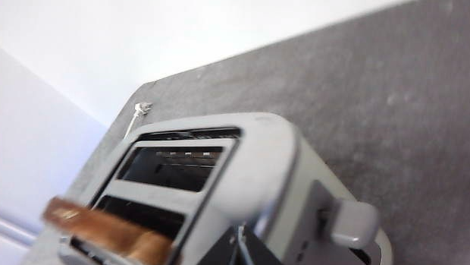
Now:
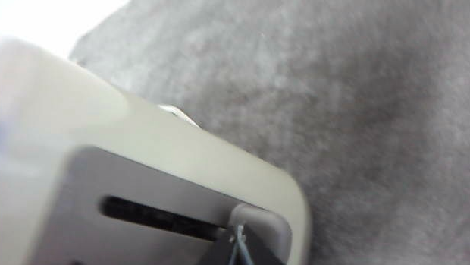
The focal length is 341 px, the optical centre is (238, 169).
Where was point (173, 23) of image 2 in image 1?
[253, 95]
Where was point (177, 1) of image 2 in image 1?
[257, 78]
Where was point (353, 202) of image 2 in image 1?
[422, 249]
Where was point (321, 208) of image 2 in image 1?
[395, 251]
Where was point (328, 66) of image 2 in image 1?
[400, 153]
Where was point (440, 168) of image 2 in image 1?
out of view
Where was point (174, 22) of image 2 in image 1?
[254, 94]
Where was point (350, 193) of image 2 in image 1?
[419, 242]
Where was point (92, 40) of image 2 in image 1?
[160, 90]
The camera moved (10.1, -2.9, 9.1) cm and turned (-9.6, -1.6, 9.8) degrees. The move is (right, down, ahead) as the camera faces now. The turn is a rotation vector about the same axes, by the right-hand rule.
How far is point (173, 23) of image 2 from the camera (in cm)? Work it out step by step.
Match in image 1: (253, 95)
Lens distortion: small
Without the rotation = (253, 95) rotated by (9.6, 1.6, -9.8) degrees = (245, 30)
Disparity in x = 245 - 173 = 72 px
Pixels from centre = 245 - 238 = 7 px
Depth = (focal length * move right - pixels from centre * move ahead) / disparity = (341 * 10.1 - 7 * 9.1) / 72 = (3444.1 - 63.7) / 72 = 3380.4 / 72 = 47.0 cm
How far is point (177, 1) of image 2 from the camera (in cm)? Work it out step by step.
Match in image 1: (257, 78)
Lens distortion: small
Without the rotation = (257, 78) rotated by (9.6, 1.6, -9.8) degrees = (246, 10)
Disparity in x = 246 - 177 = 69 px
Pixels from centre = 246 - 238 = 8 px
Depth = (focal length * move right - pixels from centre * move ahead) / disparity = (341 * 10.1 - 8 * 9.1) / 69 = (3444.1 - 72.8) / 69 = 3371.3 / 69 = 48.9 cm
